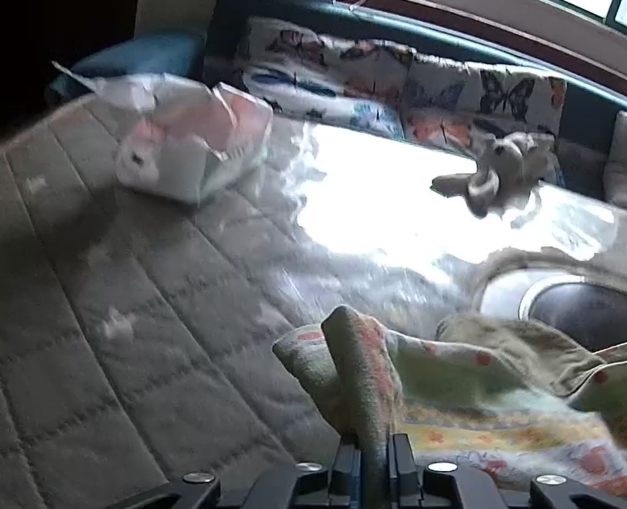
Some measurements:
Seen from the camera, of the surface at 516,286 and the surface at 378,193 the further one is the surface at 378,193.
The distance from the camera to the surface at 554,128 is 169.1 centimetres.
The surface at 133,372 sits 23.8 centimetres from the camera.
